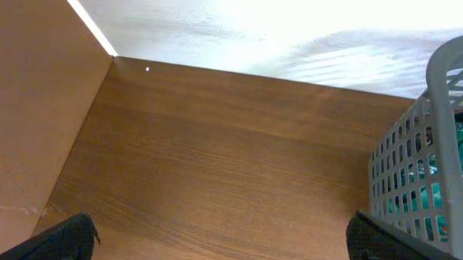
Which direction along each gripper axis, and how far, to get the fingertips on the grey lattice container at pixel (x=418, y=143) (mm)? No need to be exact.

right 252, down 76, forward 219

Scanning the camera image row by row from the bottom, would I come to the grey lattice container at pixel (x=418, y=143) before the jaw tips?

no

